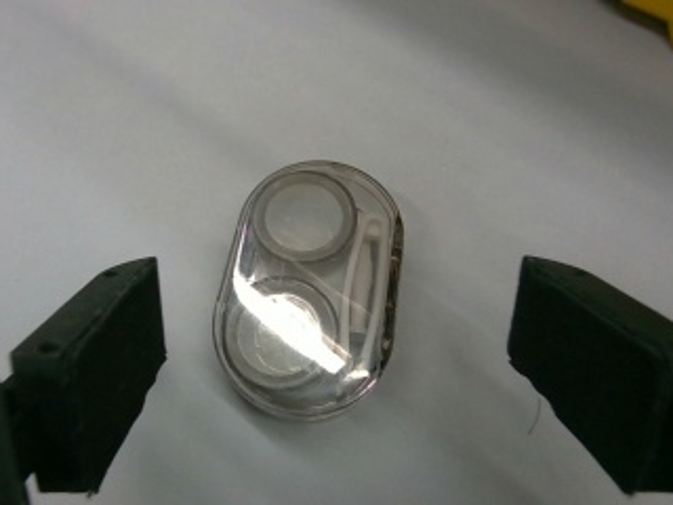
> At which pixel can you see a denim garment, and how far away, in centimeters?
Not visible.
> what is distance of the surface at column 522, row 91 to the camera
About 15.5 cm.
